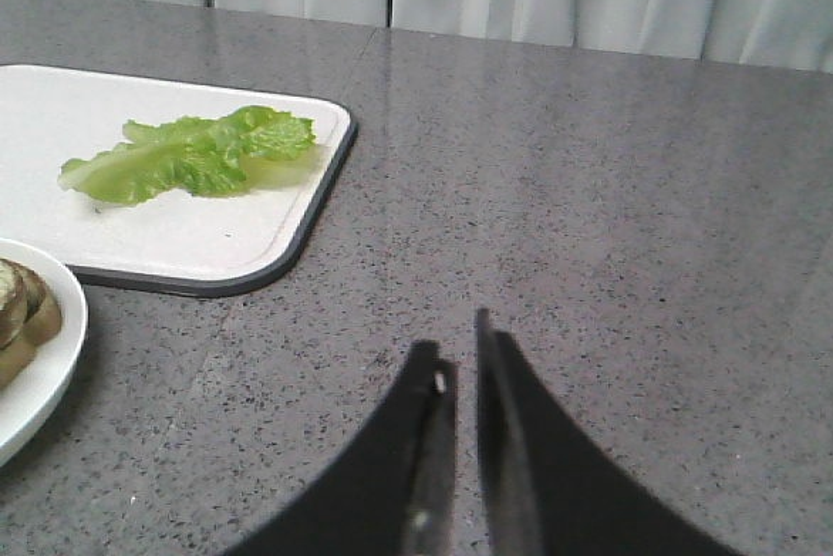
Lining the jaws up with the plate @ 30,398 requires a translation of 18.3 cm to the left and 11.5 cm down.
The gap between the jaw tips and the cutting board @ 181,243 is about 33.1 cm.
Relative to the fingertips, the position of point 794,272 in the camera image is higher.
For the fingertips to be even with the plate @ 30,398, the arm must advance 15.3 cm.
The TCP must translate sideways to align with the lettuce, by 16.9 cm to the left.
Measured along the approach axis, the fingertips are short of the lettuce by 34.1 cm.
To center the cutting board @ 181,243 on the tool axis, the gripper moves 16.1 cm to the left and 9.6 cm down.
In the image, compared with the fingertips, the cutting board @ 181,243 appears higher.
